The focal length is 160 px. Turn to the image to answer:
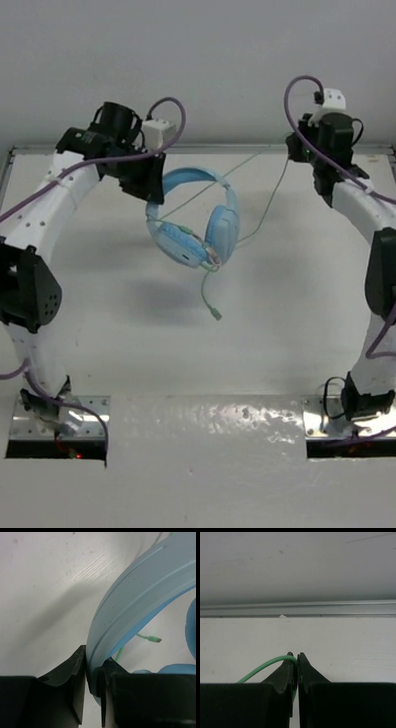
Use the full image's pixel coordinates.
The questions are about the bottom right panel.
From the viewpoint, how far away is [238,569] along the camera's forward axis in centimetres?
38.9

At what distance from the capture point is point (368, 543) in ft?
0.925

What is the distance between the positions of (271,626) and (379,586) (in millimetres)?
278

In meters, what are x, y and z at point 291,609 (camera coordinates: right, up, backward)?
(-0.018, 0.056, -0.445)

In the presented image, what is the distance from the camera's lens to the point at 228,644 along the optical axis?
16.77 inches

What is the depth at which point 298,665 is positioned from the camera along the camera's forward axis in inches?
4.23

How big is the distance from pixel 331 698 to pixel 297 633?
36.0 centimetres

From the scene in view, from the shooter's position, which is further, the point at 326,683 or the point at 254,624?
the point at 254,624

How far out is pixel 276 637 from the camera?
1.312ft

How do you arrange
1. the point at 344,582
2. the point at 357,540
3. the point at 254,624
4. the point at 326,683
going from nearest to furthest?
the point at 326,683, the point at 357,540, the point at 344,582, the point at 254,624

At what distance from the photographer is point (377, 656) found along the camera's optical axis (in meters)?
0.321

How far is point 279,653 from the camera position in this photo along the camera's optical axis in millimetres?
378

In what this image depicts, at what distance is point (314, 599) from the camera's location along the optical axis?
444 mm

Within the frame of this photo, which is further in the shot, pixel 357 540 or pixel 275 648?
pixel 275 648

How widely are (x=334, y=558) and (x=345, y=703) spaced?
1.107 ft

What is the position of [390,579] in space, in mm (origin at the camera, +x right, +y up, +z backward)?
(198, 110, -342)

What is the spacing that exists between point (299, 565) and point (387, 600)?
0.742 ft
